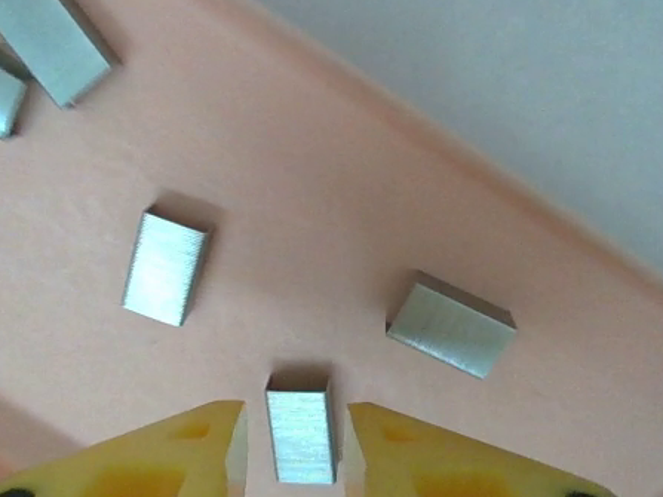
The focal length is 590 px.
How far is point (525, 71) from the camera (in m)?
0.096
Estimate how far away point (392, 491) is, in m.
0.064
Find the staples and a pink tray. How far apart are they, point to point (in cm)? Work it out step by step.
Staples: pixel (166, 267), depth ~ 10.8 cm
Pink tray: pixel (588, 310), depth ~ 10.5 cm
Offset across the image ~ 7.7 cm
Depth offset = 10.8 - 10.5 = 0.3 cm
Total distance = sqrt(offset across the image**2 + depth offset**2) = sqrt(7.7**2 + 0.3**2) = 7.7 cm
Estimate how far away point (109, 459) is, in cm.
7.0
